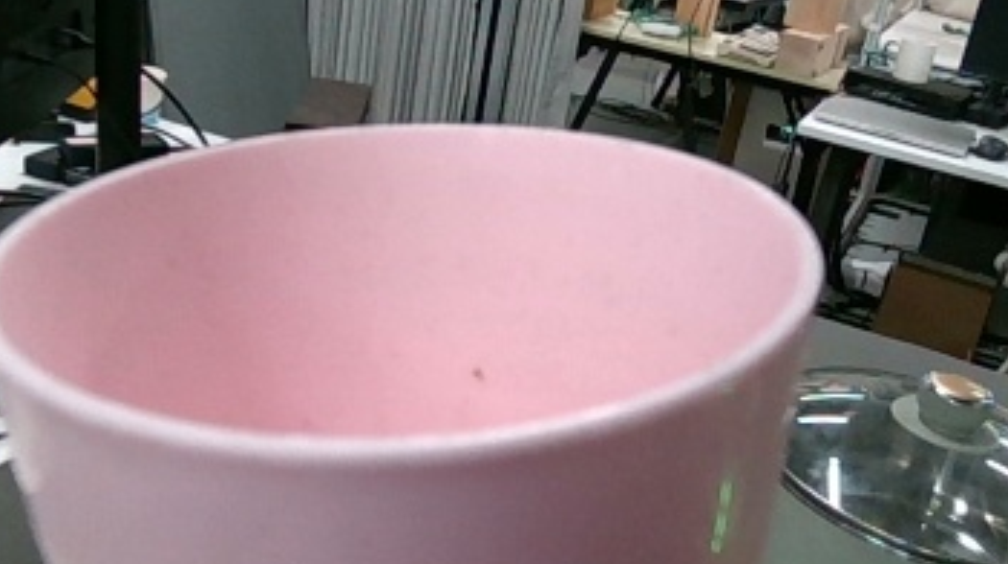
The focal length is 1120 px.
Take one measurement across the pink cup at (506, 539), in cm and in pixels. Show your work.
True size: about 5.7 cm
Opposite edges: (38, 539), (761, 539)
Size in the image = 761 - 38 = 723 px
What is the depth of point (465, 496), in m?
0.070
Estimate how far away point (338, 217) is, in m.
0.131
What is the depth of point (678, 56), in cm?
261.4
